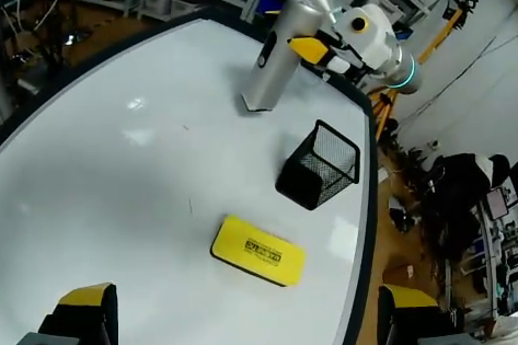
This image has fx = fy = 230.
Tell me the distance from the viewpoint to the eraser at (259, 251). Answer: 10.0 inches
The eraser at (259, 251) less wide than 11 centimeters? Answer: yes
